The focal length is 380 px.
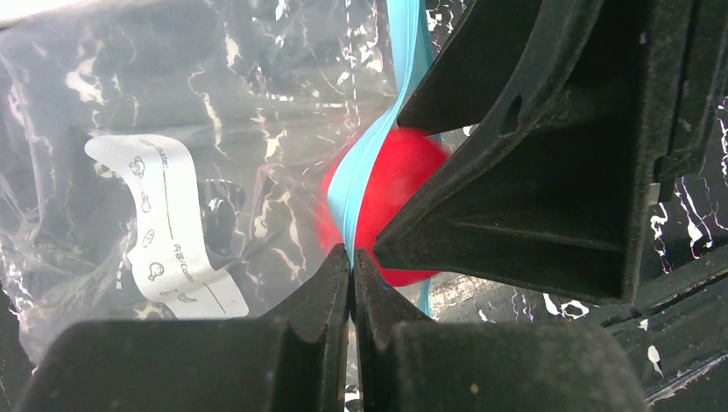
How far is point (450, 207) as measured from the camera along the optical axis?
117mm

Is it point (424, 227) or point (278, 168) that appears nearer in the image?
point (424, 227)

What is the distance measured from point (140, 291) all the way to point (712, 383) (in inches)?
20.88

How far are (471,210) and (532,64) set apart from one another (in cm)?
4.7

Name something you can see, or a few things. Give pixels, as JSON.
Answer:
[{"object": "zipper", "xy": [408, 48]}]

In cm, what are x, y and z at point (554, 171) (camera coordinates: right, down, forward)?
(5.0, -0.9, 9.9)

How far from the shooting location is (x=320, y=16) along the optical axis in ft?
1.17

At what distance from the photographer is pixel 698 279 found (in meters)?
0.38

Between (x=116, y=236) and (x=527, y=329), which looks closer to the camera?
(x=527, y=329)

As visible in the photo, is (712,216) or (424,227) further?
(712,216)

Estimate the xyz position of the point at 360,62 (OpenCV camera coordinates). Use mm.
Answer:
(-3, -135, 357)

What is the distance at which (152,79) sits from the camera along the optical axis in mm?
325

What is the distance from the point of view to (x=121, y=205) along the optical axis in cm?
30.7

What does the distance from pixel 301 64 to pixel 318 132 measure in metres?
0.07

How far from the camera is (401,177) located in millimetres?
167

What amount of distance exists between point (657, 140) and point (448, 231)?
0.06m

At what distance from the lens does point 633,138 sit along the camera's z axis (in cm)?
7.6

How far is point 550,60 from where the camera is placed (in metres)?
0.07
